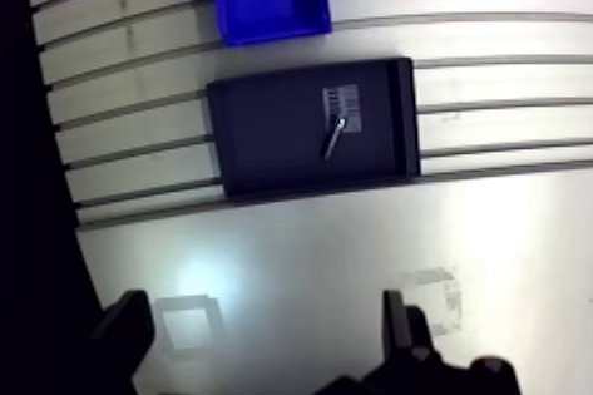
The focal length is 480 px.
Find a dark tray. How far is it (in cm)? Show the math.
Position in the image: (273, 108)
Edge pixels: (215, 139), (416, 117)
Size in the image = sqrt((416 - 215)^2 + (139 - 117)^2) = 202 px
Real size ≈ 20.9 cm
Depth = focal length * real size / size in the image = 480 * 20.9 / 202 = 49.7 cm
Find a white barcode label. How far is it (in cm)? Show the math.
Position in the image: (341, 99)
Edge pixels: (324, 111), (359, 107)
Size in the image = sqrt((359 - 324)^2 + (111 - 107)^2) = 35 px
Real size ≈ 3.7 cm
Depth = focal length * real size / size in the image = 480 * 3.7 / 35 = 50.7 cm
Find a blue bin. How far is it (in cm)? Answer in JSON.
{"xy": [256, 19], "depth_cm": 45.0}
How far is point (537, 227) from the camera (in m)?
0.550
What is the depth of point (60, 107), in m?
0.471
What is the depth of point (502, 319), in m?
0.600
